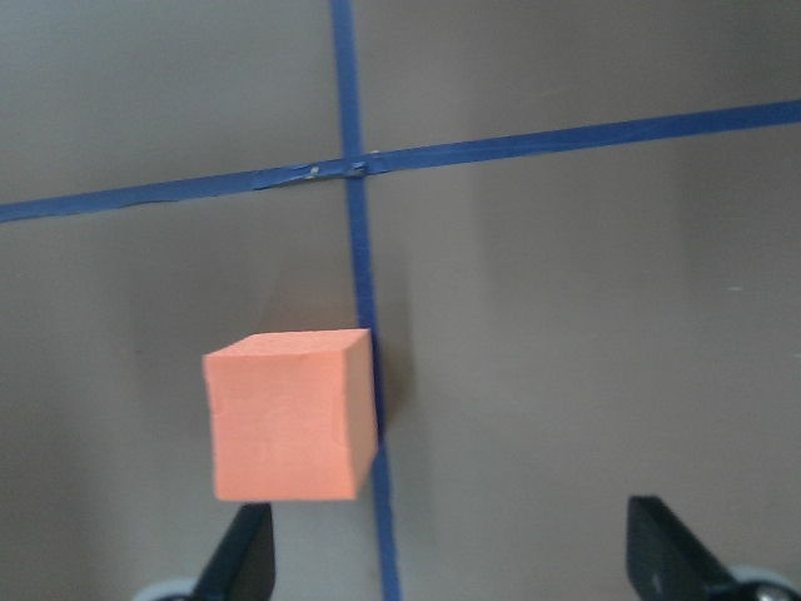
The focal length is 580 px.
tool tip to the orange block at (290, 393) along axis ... 7.6 cm.
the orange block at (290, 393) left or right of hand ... Left.
